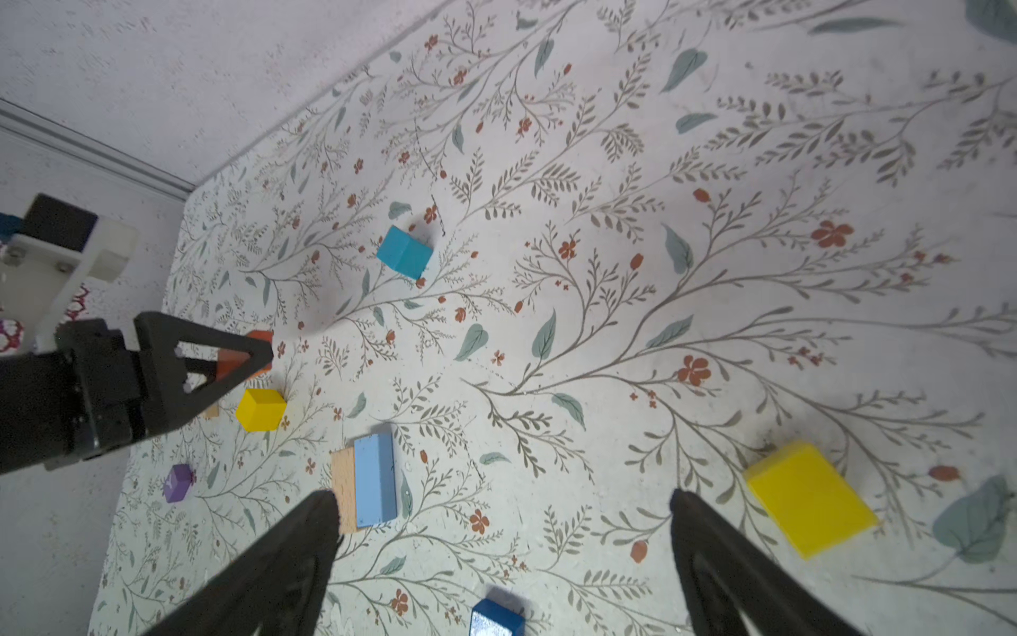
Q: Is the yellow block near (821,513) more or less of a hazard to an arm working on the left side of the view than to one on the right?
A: less
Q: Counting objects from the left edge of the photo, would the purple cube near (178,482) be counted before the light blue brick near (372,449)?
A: yes
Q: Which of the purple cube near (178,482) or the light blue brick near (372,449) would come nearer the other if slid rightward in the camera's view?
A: the purple cube
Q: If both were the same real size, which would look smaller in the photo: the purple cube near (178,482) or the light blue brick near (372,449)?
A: the purple cube
